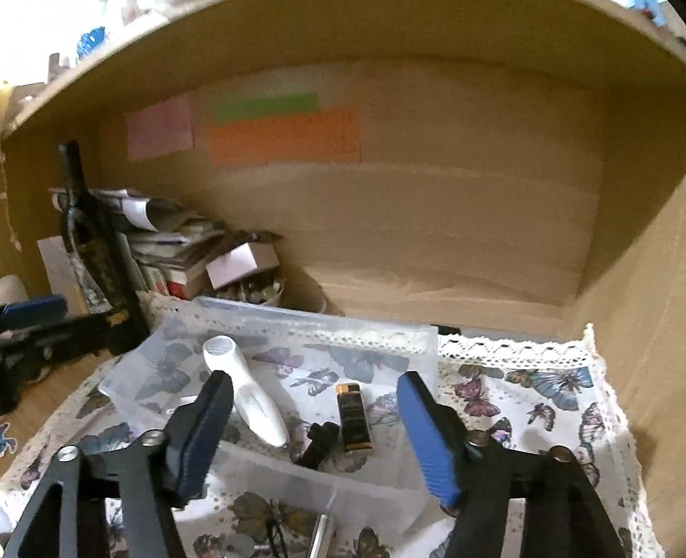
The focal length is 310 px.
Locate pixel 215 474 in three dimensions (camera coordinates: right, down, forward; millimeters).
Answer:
(-99, 155, 194)

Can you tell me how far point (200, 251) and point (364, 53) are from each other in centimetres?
31.2

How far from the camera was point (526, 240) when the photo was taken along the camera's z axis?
34.2 centimetres

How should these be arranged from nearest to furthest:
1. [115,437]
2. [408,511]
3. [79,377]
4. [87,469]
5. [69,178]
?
1. [87,469]
2. [408,511]
3. [115,437]
4. [69,178]
5. [79,377]

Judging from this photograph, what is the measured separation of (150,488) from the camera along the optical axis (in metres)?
0.049

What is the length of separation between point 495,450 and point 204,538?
21.4 cm

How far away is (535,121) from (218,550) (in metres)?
0.509

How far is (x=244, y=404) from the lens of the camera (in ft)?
0.807

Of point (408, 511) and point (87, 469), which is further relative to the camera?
point (408, 511)

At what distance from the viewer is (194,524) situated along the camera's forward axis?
0.156 metres

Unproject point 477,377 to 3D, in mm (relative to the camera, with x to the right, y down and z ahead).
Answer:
(151, 105, 306)

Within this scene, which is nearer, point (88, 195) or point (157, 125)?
point (88, 195)

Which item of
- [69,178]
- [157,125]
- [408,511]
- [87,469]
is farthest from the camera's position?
[157,125]

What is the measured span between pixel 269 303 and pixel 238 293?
4.1cm

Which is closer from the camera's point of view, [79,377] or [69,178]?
[69,178]

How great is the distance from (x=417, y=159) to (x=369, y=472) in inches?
12.84

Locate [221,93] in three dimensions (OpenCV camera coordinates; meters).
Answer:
(-0.156, -0.255, 0.340)

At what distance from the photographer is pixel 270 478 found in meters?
0.160

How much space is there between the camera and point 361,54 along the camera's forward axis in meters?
0.277

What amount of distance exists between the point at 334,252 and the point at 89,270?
321 mm

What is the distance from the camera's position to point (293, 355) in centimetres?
34.3

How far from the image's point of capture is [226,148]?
37.7cm

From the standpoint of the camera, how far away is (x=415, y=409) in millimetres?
99
